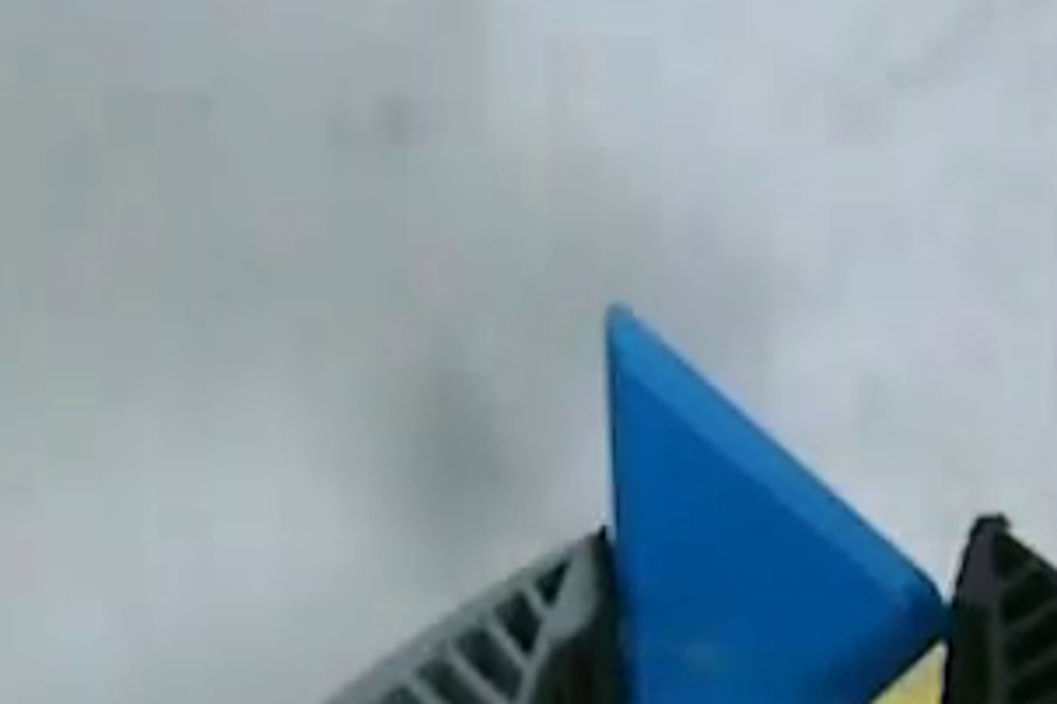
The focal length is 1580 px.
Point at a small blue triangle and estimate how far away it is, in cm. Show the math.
Pixel: (775, 611)
Opposite edges: (624, 607), (935, 593)
Span in pixels = √((935 - 624)² + (607 - 593)²) = 311 px
True span ≈ 2.2 cm
Distance from the camera = focal length · true span / span in pixels = 1580 · 2.2 / 311 = 11.2 cm
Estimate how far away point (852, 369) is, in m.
0.14
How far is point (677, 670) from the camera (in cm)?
11.5
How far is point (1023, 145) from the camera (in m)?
0.14
